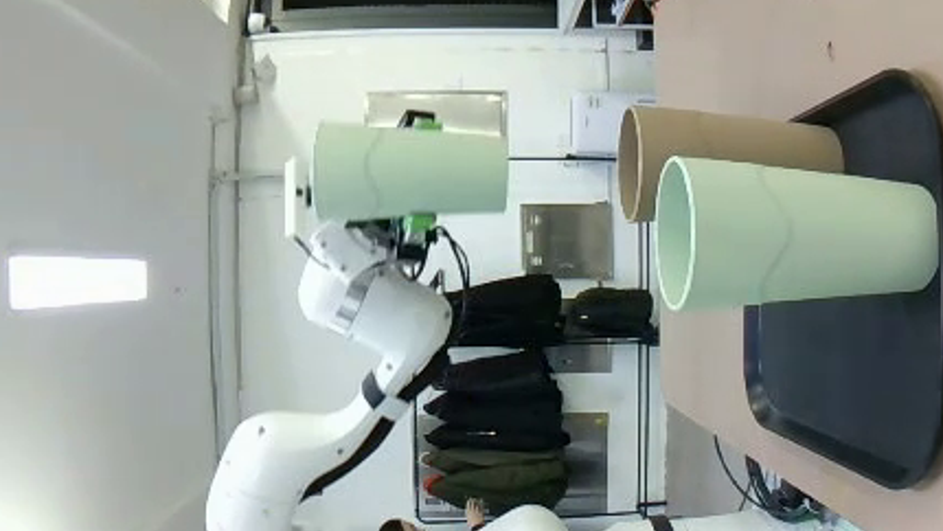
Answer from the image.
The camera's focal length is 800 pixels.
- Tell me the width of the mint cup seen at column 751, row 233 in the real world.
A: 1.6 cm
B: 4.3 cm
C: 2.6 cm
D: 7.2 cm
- D
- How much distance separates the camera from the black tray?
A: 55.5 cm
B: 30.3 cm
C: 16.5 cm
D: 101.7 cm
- A
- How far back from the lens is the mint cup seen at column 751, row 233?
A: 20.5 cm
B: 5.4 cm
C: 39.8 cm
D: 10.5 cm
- C
